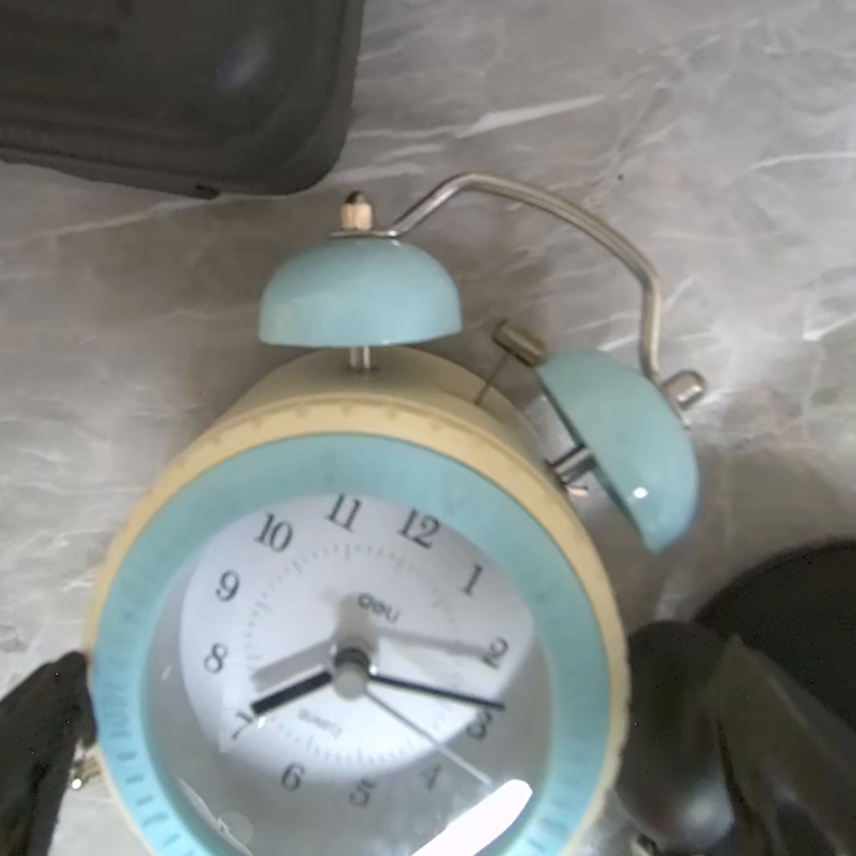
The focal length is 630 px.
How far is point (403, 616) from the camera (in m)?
0.10
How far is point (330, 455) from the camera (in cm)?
8.9
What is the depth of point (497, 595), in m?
0.10
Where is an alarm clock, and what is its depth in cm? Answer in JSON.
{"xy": [355, 638], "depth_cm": 10.1}
